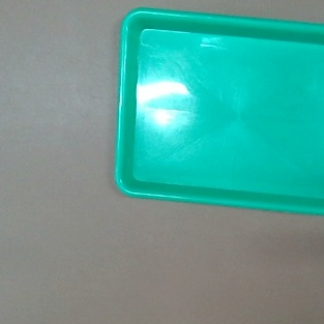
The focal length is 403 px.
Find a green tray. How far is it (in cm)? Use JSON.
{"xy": [241, 118], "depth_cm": 57.1}
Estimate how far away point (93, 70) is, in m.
0.563
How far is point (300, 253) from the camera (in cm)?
61.2
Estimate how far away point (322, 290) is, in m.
0.624
